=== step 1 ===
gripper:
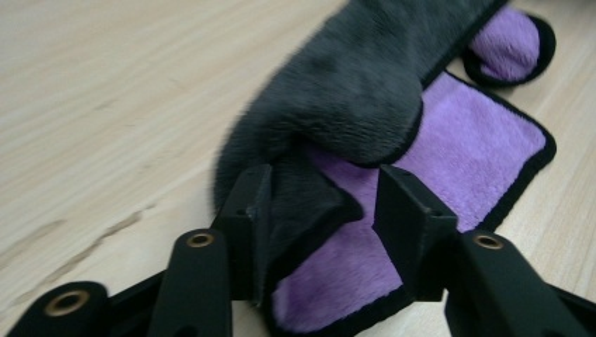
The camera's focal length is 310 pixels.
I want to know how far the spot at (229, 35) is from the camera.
23.5 cm
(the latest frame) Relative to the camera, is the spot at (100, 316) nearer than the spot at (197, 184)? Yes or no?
Yes
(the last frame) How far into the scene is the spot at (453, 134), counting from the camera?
19.0 cm
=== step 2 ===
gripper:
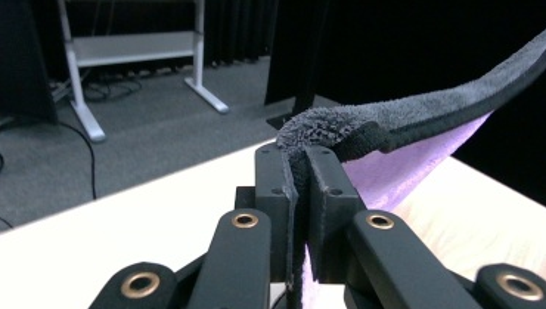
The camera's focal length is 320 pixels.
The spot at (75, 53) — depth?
183.8 cm
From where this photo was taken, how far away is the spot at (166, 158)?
170.0 cm
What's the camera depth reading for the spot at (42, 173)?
145.2 cm
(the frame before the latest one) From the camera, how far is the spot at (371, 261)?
14.9 cm
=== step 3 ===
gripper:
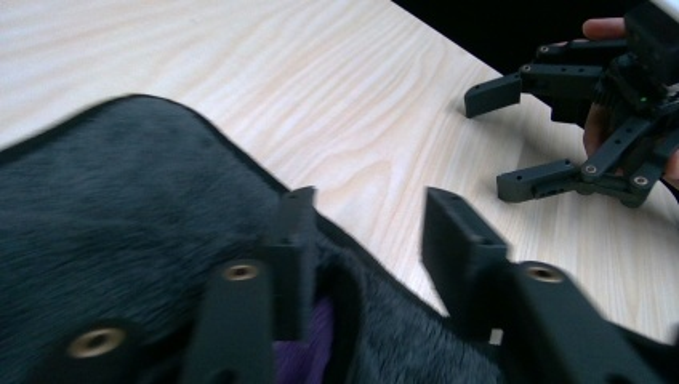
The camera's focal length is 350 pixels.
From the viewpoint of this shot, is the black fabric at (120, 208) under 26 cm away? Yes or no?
Yes
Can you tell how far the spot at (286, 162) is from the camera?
18.0 cm
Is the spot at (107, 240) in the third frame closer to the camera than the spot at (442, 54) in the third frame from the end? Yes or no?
Yes
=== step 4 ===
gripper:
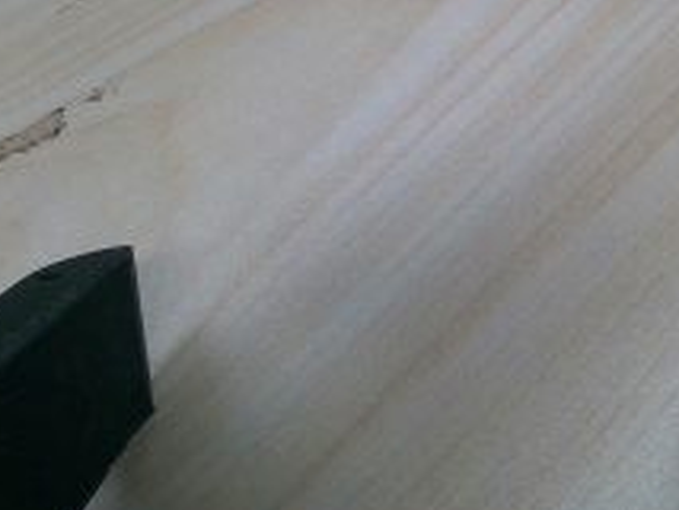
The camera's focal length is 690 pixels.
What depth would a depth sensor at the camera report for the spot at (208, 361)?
10.4 cm
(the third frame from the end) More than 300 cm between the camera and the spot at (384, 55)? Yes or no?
No
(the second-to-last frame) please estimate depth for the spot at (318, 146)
19.6 cm
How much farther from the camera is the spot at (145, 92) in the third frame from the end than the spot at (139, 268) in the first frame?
212.8 cm
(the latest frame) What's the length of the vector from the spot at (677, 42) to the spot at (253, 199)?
8.1 cm
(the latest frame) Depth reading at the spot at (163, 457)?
9.9 cm
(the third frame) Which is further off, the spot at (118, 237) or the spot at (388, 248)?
The spot at (388, 248)
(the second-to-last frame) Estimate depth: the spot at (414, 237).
18.1 cm
